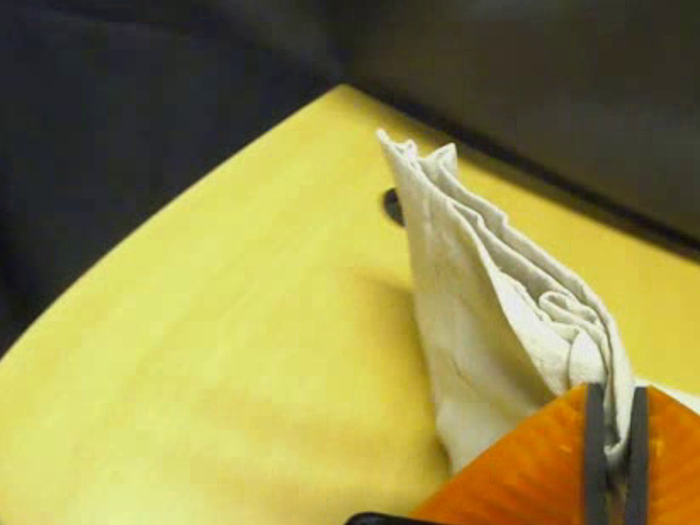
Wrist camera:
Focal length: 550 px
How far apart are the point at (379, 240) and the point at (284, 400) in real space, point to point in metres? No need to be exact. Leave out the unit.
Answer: 0.16
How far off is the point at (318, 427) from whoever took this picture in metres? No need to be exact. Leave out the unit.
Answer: 0.28
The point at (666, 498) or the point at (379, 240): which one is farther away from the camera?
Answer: point at (379, 240)
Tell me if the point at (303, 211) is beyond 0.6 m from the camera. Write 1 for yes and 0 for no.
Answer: 0
